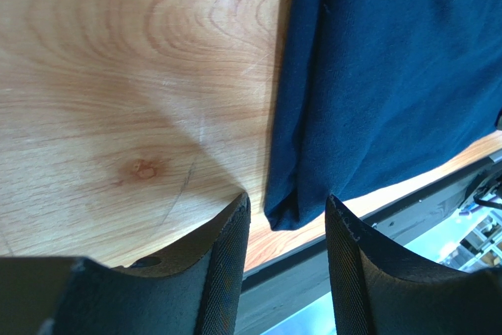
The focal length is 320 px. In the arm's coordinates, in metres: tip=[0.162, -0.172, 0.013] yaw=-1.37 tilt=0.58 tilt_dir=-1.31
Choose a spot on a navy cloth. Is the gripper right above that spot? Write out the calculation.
Navy cloth: pixel (418, 50)
Spot straight below the gripper: (277, 189)
Offset right in the picture ≈ 0.070 m
Offset up in the picture ≈ 0.052 m
Picture right, in the arm's axes = (cos(yaw), sin(yaw)) = (cos(-1.37), sin(-1.37)) = (0.199, -0.980)
Picture up, in the arm's axes = (-sin(yaw), cos(yaw)) = (0.980, 0.199)
Move = offset right × picture right + offset up × picture up = 0.070 × (0.199, -0.980) + 0.052 × (0.980, 0.199) = (0.065, -0.058) m
New position = tip + move = (0.162, -0.172) + (0.065, -0.058) = (0.227, -0.230) m
Distance to move = √(0.065² + (-0.058)²) = 0.087 m
Lined up (within 0.02 m)? 0.087 ≥ 0.02, so no
